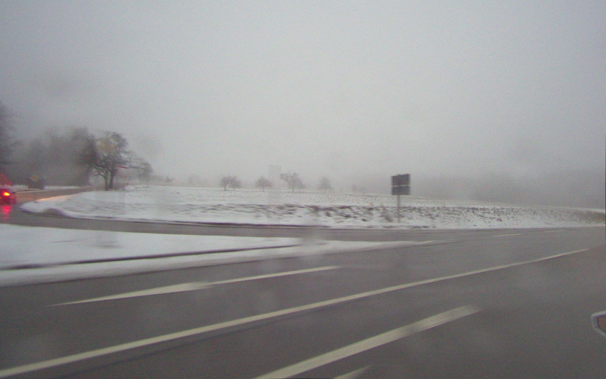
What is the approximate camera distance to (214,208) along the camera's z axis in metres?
19.7

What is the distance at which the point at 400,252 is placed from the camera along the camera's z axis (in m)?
8.72

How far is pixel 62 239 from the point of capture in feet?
24.8

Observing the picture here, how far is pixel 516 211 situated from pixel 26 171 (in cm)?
4646

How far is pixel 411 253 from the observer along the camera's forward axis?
29.1 ft

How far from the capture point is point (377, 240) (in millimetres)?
10672

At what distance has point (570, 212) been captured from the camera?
33.2 metres

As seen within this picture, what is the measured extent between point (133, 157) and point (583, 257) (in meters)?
21.3

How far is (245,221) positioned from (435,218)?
15.3 meters

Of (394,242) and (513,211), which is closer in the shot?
(394,242)

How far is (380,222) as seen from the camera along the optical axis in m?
17.6

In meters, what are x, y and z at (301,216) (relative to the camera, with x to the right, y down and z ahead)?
(-0.22, 1.50, 19.93)

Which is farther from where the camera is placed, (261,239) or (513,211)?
(513,211)

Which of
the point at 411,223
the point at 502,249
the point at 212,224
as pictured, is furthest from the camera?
the point at 411,223

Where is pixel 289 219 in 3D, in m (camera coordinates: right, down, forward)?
(-0.91, 1.54, 18.14)

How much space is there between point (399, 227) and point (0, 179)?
1364 inches

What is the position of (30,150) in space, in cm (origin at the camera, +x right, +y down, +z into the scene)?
(-2598, -376, 2937)

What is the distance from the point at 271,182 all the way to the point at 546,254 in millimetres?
8362

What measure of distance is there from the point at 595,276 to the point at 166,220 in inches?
646

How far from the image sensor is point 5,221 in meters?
10.8

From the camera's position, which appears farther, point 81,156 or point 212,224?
point 81,156

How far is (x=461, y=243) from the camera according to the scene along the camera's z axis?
11.1 m

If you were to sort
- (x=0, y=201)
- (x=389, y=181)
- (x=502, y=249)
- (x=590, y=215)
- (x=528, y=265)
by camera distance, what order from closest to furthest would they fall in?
(x=528, y=265) < (x=502, y=249) < (x=389, y=181) < (x=0, y=201) < (x=590, y=215)
